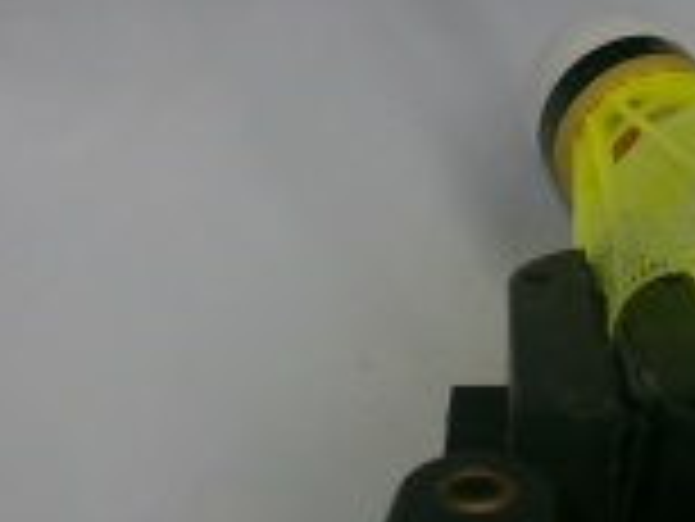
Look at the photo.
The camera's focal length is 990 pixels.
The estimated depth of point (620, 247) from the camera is 11 cm.
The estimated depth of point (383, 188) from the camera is 16 cm.
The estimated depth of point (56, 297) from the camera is 15 cm.
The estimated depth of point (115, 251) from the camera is 15 cm.
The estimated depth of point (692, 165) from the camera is 12 cm.
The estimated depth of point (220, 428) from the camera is 14 cm.
